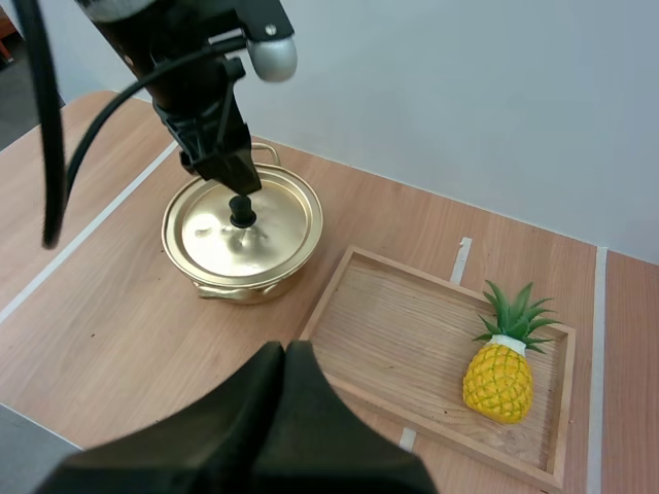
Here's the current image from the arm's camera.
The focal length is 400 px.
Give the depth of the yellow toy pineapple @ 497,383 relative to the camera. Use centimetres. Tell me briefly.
Roughly 34.3 cm from the viewpoint.
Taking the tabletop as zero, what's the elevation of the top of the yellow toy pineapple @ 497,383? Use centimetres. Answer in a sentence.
It reaches 7.6 cm.
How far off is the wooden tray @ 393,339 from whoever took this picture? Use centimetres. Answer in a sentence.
The wooden tray @ 393,339 sits about 42.5 cm away.
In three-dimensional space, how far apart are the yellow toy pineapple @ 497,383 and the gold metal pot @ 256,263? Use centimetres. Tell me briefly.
roughly 24.6 cm
